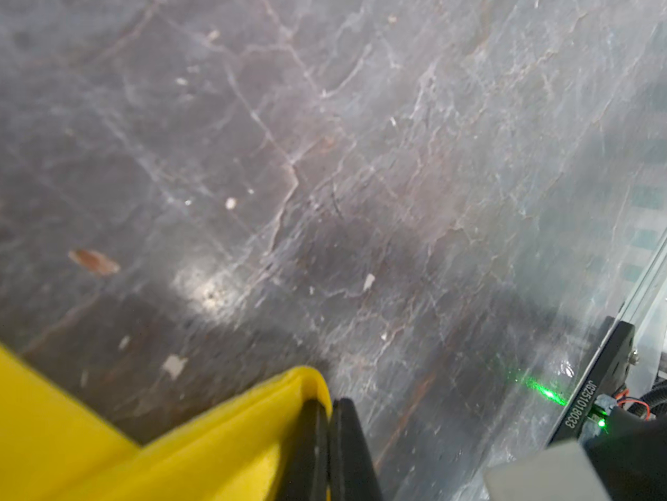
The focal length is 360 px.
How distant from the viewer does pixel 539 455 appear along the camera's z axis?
0.245ft

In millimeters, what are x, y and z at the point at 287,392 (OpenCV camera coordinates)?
(-11, 32, 91)

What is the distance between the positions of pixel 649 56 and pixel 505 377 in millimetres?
201

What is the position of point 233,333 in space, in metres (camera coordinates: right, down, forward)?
(-0.022, 0.016, 0.078)

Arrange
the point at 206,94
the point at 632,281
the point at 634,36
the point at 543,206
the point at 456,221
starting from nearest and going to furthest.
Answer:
the point at 206,94
the point at 456,221
the point at 543,206
the point at 634,36
the point at 632,281

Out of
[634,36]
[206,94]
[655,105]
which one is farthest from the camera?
[655,105]

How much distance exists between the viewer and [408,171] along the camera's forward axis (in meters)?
0.100

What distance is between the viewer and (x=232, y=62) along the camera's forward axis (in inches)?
2.45

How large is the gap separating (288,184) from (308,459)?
0.173 ft

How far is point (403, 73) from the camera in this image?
8.9cm

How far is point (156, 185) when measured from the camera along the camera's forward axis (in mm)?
60

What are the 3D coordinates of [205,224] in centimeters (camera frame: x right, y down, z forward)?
(-2.5, -0.5, 6.8)

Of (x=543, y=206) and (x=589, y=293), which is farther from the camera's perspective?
(x=589, y=293)

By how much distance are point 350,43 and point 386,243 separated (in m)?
0.050

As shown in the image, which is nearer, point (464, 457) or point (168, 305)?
point (168, 305)

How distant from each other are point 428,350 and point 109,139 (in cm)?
11.5

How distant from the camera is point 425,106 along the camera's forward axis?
9.7cm

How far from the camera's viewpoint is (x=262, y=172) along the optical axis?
7.2cm

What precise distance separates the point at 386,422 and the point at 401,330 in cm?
3.2

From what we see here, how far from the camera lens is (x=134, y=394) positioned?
6.9 cm

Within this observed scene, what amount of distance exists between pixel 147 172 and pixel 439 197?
0.084 m

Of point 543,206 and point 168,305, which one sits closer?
point 168,305

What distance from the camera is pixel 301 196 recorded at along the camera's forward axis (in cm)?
8.0
